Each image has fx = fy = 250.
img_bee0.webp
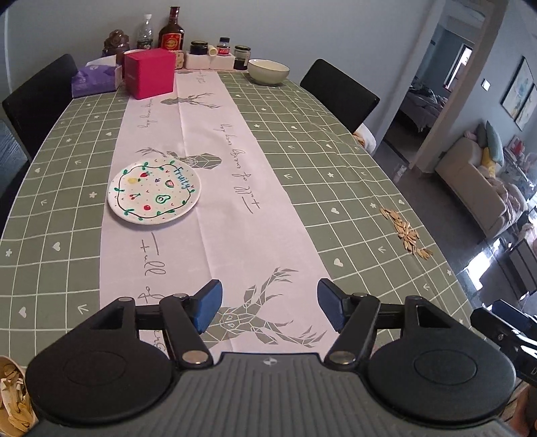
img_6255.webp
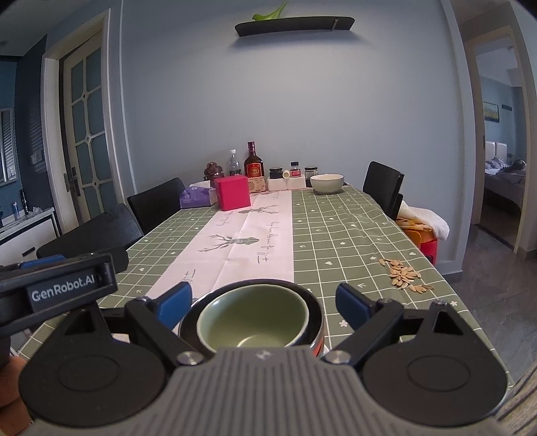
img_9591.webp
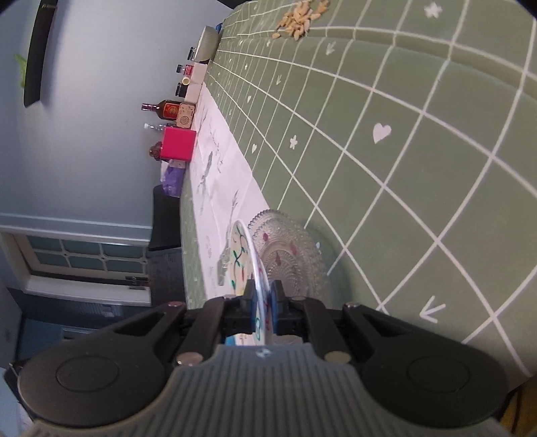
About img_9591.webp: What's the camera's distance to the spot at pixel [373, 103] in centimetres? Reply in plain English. The estimated depth of the spot at pixel [373, 103] from the camera is 14 centimeters.
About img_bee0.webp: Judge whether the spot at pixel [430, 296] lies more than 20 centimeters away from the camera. yes
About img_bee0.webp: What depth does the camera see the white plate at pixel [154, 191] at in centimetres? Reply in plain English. As far as I can tell, the white plate at pixel [154, 191] is 35 centimeters from the camera.
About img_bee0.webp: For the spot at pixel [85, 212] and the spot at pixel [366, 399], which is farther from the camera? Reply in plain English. Between the spot at pixel [85, 212] and the spot at pixel [366, 399], the one lying at greater depth is the spot at pixel [85, 212].
